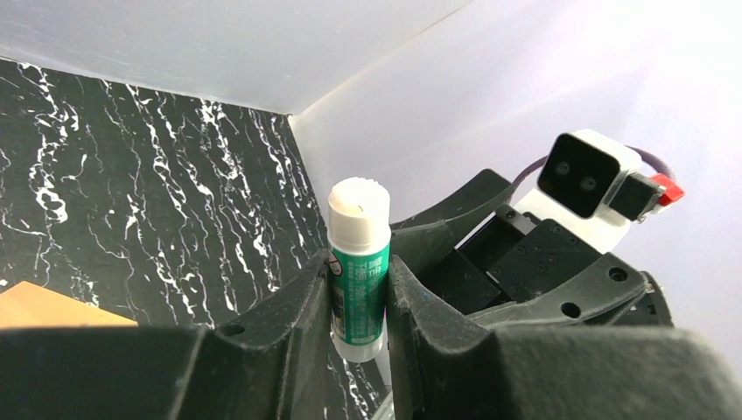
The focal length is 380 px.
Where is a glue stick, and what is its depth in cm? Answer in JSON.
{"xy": [359, 232], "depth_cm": 10.4}
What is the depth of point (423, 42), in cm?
80.1
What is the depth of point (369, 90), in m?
0.870
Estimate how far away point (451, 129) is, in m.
0.791
